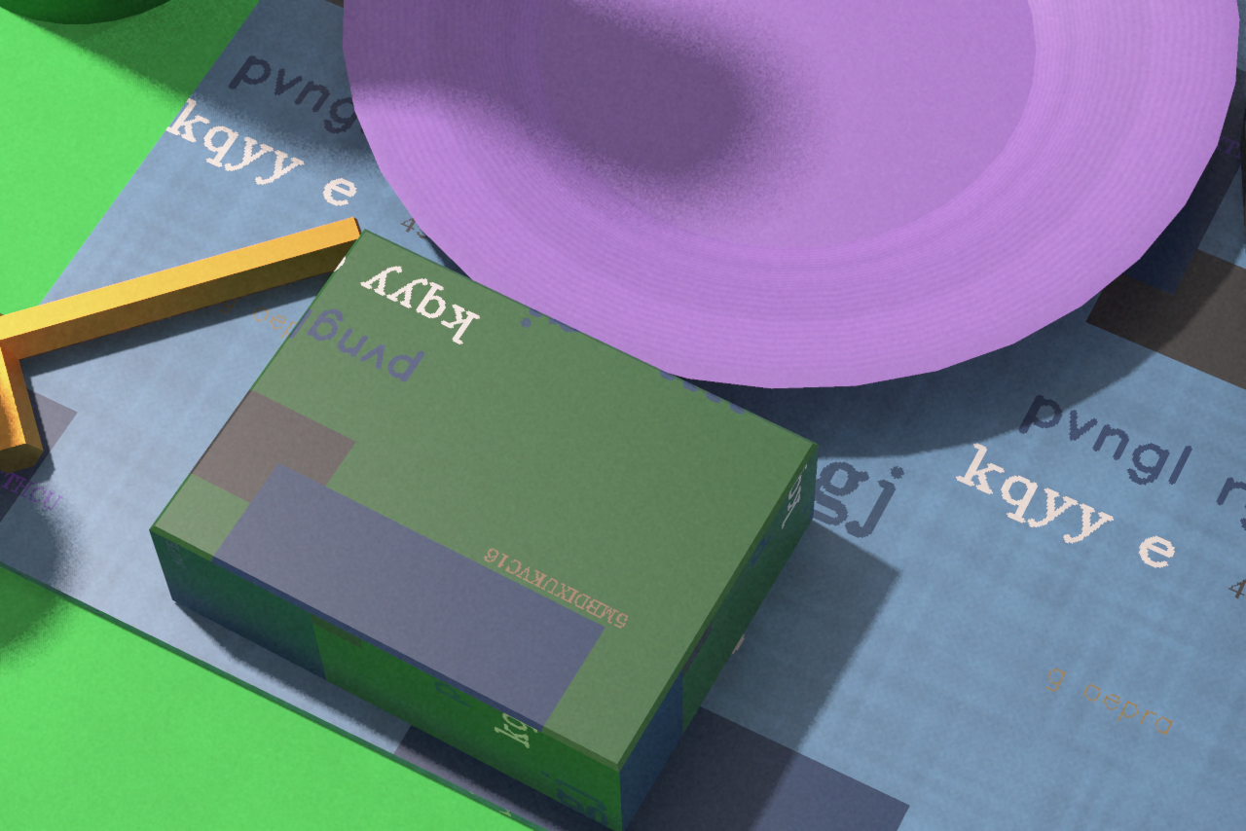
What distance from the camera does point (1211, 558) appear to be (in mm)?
531

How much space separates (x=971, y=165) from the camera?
22.32 inches

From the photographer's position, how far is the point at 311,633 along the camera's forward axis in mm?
506

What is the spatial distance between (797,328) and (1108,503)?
6.2 cm

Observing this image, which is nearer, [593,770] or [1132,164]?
[593,770]

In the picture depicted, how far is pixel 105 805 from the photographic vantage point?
1.688 feet

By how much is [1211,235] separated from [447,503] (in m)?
0.15

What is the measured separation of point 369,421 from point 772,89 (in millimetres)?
112

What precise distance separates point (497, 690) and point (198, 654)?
0.06 meters

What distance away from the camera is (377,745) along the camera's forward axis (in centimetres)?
51.6

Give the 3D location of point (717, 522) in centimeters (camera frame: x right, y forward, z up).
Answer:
(1.6, 50.4, -1.7)

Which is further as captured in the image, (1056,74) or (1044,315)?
(1056,74)

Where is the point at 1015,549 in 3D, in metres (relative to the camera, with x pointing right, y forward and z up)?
(0.068, 0.532, -0.023)

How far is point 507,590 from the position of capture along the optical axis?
499 millimetres

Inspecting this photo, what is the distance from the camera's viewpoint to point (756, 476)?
20.02 inches

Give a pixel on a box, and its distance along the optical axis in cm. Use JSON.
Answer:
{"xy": [490, 526], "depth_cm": 50.5}

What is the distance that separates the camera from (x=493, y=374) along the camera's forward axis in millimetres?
519

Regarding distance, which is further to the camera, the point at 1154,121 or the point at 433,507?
the point at 1154,121
